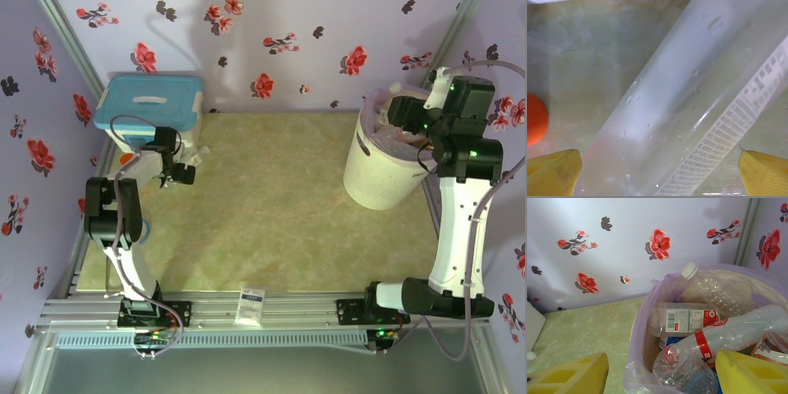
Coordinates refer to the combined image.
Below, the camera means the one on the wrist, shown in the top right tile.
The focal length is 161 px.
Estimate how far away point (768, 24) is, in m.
0.109
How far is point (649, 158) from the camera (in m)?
0.126
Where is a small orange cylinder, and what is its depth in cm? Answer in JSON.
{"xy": [535, 118], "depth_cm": 13.6}
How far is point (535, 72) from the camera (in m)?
0.150
